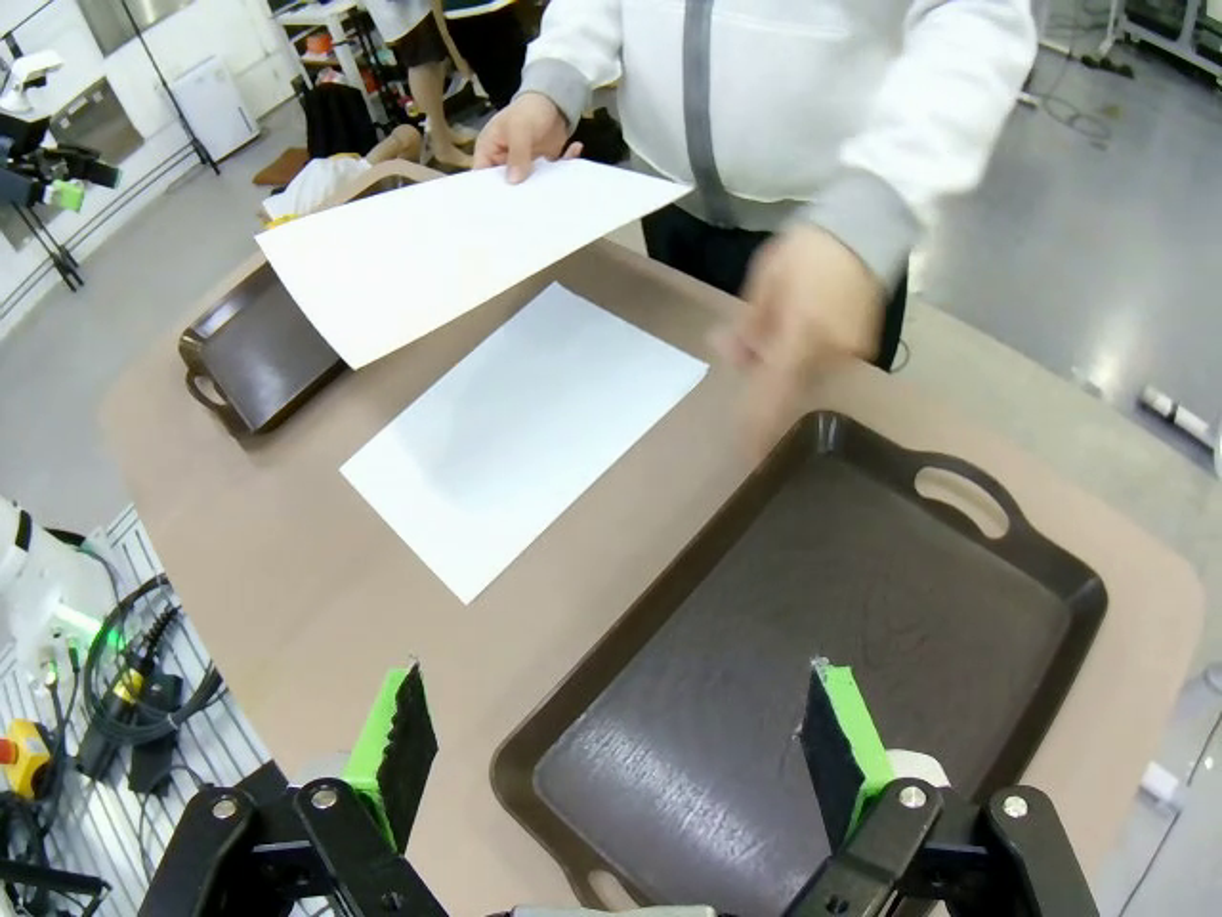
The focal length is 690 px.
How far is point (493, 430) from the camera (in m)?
0.62
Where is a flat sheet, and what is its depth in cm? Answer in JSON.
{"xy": [526, 430], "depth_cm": 61.6}
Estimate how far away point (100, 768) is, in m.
0.61
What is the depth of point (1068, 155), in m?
2.15
